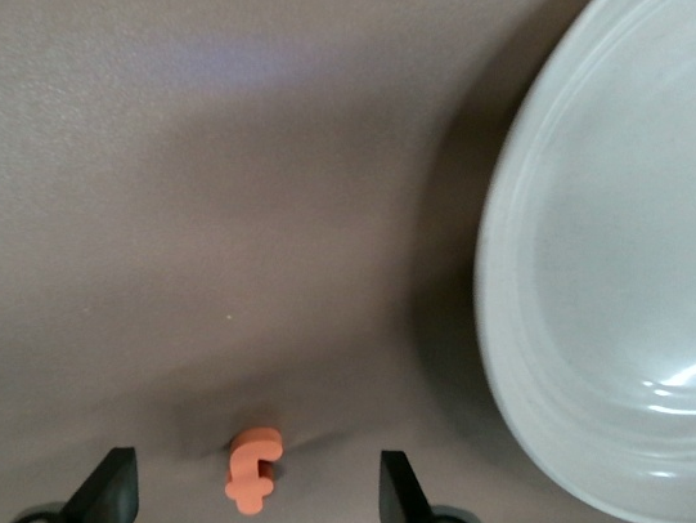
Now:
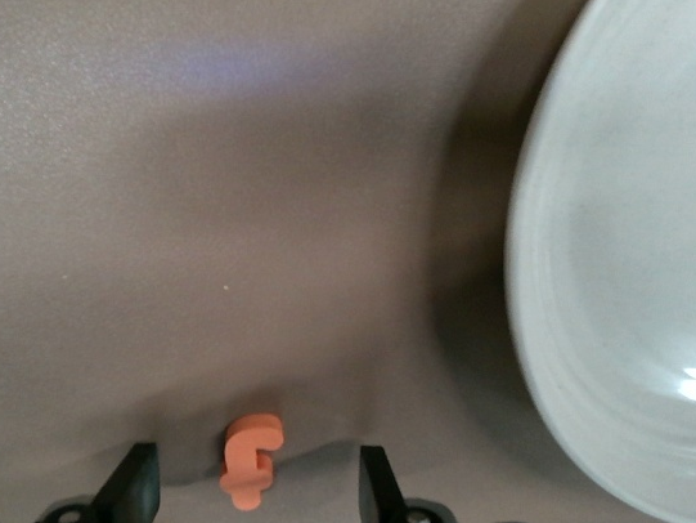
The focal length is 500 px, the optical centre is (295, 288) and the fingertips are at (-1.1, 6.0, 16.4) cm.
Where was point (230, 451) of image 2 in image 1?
[235, 462]
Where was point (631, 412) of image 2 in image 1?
[595, 421]
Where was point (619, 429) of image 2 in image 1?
[584, 437]
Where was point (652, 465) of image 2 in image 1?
[613, 468]
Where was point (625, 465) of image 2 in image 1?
[586, 469]
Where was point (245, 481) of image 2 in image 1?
[248, 488]
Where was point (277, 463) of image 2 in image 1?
[276, 468]
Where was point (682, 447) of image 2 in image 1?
[643, 452]
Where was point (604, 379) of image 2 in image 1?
[569, 390]
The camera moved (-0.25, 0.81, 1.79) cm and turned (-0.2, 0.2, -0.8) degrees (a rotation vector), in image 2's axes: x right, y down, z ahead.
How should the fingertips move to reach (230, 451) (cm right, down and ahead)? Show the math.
In image 1: (235, 462)
Lens distortion: small
Corrected for the turn = (235, 462) rotated by (0.2, -0.2, 0.8) degrees = (231, 459)
Parallax in y = 459 - 451 = 8 px, too small to triangulate
Estimated depth ≈ 15.0 cm
Right of the camera = (x - centre x) * depth / focal length = (230 - 295) * 15.0 / 500 = -1.9 cm
Down from the camera = (y - centre y) * depth / focal length = (451 - 288) * 15.0 / 500 = 4.9 cm
From the fingertips = (right, down, depth) - fingertips = (-1.9, 4.9, 15.0) - (-1.1, 6.0, 16.4) = (-0.8, -1.1, -1.4) cm
If I closed now, would that point be between the fingertips? maybe
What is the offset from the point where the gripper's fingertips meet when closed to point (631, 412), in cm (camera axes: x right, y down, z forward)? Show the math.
In image 1: (595, 421)
Lens distortion: small
Corrected for the turn = (595, 421) rotated by (0.2, -0.2, 0.8) degrees = (590, 423)
Parallax in x = 590 - 631 = -41 px
Pixels from centre = 590 - 295 = 295 px
Depth = (focal length * move right - pixels from centre * move ahead) / parallax = (500 * (-0.25) - 295 * 1.79) / (-41) = (-125 - 528.05) / (-41) = -653.05 / (-41) = 15.9 cm
Right of the camera = (x - centre x) * depth / focal length = (631 - 295) * 15.9 / 500 = 10.7 cm
Down from the camera = (y - centre y) * depth / focal length = (412 - 288) * 15.9 / 500 = 3.9 cm
From the fingertips = (right, down, depth) - fingertips = (10.7, 3.9, 15.9) - (-1.1, 6.0, 16.4) = (11.8, -2.1, -0.5) cm
If I closed now, would that point be between the fingertips? no
